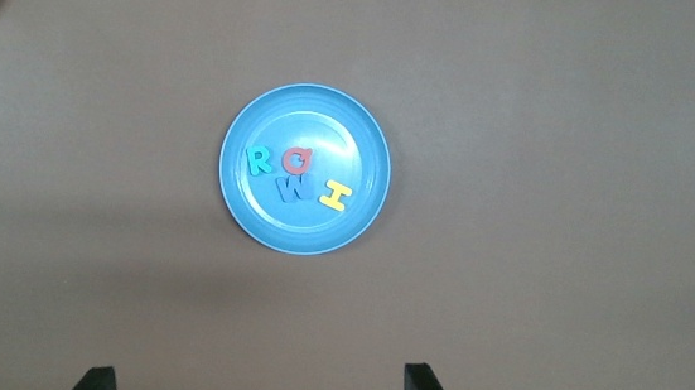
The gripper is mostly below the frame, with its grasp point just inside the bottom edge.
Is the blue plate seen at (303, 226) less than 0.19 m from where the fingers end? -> no
